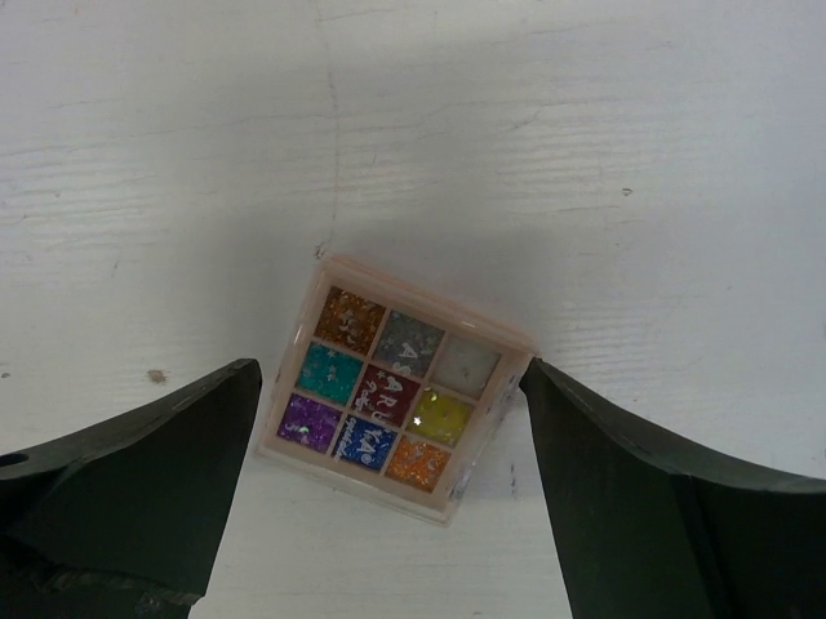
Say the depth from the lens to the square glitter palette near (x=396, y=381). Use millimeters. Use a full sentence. The distance between the lens and the square glitter palette near (x=396, y=381) is 160 millimeters.
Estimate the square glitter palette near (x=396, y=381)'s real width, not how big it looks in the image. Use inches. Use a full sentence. The square glitter palette near (x=396, y=381) has a width of 2.8 inches.
